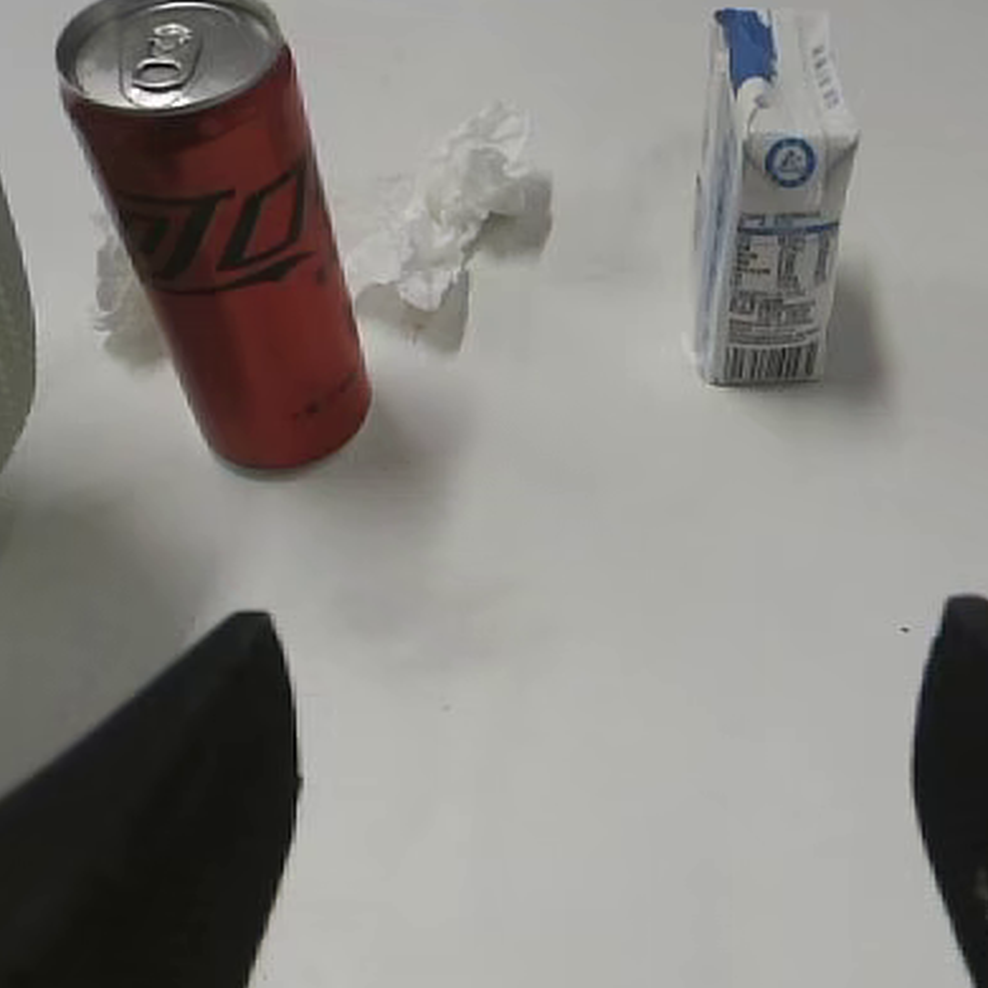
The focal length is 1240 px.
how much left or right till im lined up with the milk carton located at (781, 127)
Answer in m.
Right 0.051 metres
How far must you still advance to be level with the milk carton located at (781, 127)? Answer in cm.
Approximately 24.7 centimetres
